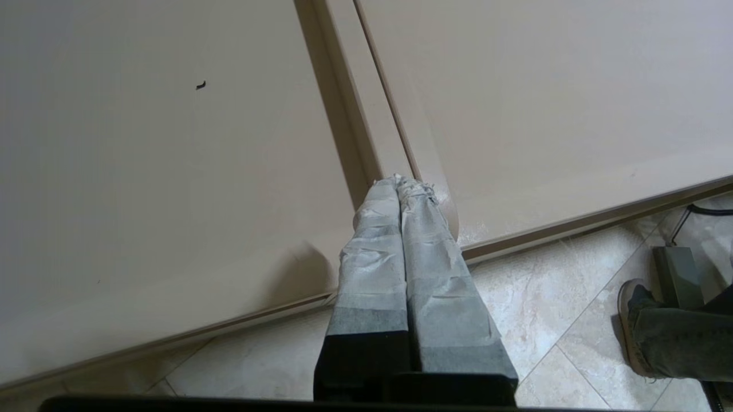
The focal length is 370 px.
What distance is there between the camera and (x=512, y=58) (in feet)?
0.817

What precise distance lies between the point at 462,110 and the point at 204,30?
0.164 meters

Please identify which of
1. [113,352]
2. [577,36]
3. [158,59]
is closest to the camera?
[113,352]

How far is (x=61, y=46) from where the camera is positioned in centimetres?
19.7

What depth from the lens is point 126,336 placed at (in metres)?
0.169

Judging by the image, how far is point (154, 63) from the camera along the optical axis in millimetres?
204

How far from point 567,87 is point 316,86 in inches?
6.91

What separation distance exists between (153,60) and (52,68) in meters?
0.050

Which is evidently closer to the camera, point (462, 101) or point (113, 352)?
point (113, 352)

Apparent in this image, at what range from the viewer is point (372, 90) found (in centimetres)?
20.1

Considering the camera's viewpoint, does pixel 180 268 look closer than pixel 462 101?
Yes

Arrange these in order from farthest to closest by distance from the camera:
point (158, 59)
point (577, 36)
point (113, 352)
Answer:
point (577, 36) > point (158, 59) > point (113, 352)

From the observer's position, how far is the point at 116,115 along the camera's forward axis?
194 mm

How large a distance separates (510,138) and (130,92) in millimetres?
226

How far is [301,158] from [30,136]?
137mm

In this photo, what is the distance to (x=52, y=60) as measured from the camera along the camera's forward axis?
0.637 ft

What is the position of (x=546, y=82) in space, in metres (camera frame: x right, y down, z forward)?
(0.124, -0.089, 0.250)

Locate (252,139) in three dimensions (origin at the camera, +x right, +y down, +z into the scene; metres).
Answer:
(-0.065, -0.039, 0.202)

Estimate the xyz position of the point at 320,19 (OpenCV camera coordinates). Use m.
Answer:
(-0.029, -0.118, 0.223)

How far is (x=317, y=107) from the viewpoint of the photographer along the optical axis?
0.216 meters

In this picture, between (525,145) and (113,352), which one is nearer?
(113,352)

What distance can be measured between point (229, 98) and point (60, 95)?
0.283 ft

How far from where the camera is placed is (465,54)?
241mm
